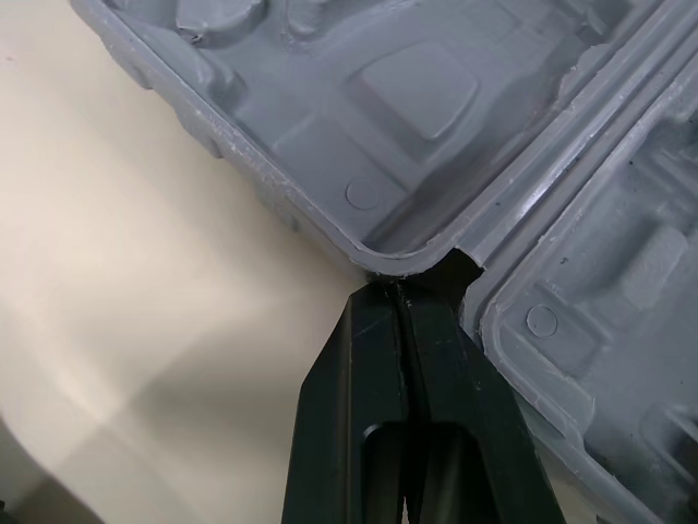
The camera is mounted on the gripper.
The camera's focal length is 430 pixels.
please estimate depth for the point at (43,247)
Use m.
0.099

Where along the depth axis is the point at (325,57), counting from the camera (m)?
0.118

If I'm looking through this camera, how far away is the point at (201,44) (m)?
0.110

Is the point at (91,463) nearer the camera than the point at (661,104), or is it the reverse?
point at (91,463)

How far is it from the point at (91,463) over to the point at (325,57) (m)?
0.113

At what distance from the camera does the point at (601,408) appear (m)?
0.099

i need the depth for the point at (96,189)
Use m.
0.104

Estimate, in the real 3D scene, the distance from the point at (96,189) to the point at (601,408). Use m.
0.132

